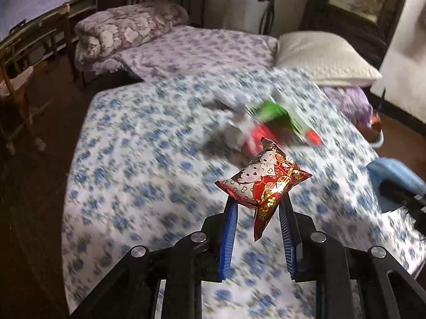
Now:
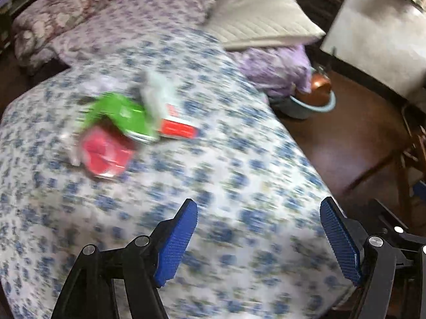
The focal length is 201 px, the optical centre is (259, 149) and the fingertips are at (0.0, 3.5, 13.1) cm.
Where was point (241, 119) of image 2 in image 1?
[346, 138]
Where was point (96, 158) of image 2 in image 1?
[260, 146]
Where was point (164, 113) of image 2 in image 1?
[307, 124]
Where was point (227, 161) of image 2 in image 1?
[344, 164]
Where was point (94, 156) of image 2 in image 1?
[258, 145]
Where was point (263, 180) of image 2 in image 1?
[367, 178]
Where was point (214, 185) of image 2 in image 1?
[340, 178]
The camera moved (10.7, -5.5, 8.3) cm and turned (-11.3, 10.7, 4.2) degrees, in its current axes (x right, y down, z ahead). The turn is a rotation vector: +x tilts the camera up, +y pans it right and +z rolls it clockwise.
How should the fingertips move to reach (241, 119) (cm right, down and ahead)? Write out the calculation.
Same point in image 1: (346, 138)
Lens distortion: too large to triangulate
Estimated depth ≈ 25.1 cm
Right of the camera = (x − centre x) × depth ÷ focal length = (241 − 259) × 25.1 ÷ 201 = -2.2 cm
Down from the camera = (y − centre y) × depth ÷ focal length = (119 − 149) × 25.1 ÷ 201 = -3.7 cm
From the fingertips = (right, down, depth) − fingertips = (-2.2, -3.7, 25.1) − (0.0, 3.5, 13.1) = (-2.2, -7.2, 12.0) cm
Would the fingertips close on that exact spot? no
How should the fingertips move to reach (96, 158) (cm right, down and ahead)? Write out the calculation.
Same point in image 1: (260, 146)
Lens distortion: too large to triangulate
Estimated depth ≈ 14.0 cm
Right of the camera ≈ -15.1 cm
Down from the camera ≈ 0.8 cm
From the fingertips = (right, down, depth) − fingertips = (-15.1, 0.8, 14.0) − (0.0, 3.5, 13.1) = (-15.1, -2.7, 0.9) cm
Would the fingertips close on that exact spot? no
